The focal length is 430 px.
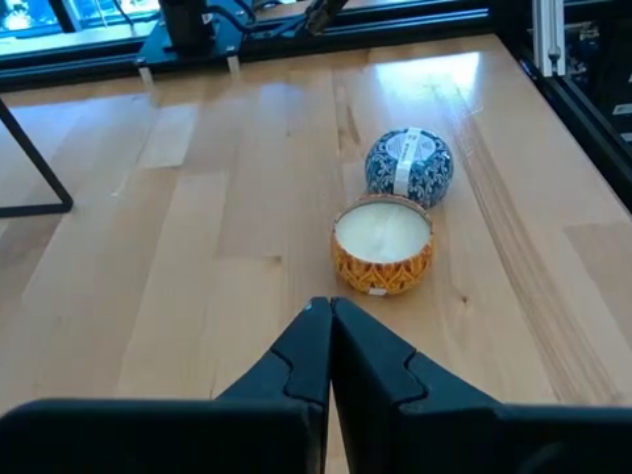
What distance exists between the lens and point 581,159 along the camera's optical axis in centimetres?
33.8

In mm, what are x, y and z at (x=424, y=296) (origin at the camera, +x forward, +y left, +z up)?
(264, -65, -36)

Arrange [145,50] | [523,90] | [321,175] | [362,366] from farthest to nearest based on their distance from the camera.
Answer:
[145,50] → [523,90] → [321,175] → [362,366]

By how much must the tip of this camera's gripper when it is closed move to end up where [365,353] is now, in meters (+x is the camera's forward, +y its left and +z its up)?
(-0.035, -0.006, 0.000)

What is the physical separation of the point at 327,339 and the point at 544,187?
0.969 ft

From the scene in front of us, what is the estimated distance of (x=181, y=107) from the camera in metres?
0.448

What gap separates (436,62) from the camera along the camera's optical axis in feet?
1.512

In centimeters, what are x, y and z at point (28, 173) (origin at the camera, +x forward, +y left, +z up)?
(39.0, 27.7, 6.2)

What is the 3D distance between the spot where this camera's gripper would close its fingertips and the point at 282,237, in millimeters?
200

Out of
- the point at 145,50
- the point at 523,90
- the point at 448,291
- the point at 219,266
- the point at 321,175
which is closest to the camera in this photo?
the point at 448,291

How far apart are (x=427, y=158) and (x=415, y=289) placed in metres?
0.091

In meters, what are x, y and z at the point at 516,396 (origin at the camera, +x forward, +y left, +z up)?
(0.219, -0.100, -0.080)

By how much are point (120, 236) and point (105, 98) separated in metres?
0.243

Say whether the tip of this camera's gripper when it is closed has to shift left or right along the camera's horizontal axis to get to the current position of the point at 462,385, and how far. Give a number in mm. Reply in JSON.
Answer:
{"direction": "right", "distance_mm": 19}

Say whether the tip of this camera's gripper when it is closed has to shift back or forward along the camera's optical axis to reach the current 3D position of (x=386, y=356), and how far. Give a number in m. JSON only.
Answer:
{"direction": "back", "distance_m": 0.036}

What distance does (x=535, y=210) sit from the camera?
306 millimetres

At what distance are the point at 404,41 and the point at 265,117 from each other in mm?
200

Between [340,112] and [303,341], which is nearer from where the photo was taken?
[303,341]

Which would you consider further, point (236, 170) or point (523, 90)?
point (523, 90)

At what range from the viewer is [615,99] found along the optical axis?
21.19 inches

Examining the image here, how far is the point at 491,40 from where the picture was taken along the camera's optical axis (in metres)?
0.487

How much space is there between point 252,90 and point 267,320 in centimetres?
29.1

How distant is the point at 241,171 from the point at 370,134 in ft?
0.389

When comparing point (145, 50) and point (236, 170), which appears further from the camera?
point (145, 50)

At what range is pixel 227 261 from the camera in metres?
0.296

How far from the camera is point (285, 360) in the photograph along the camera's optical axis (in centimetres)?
7.0

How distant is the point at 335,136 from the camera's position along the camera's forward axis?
0.385m
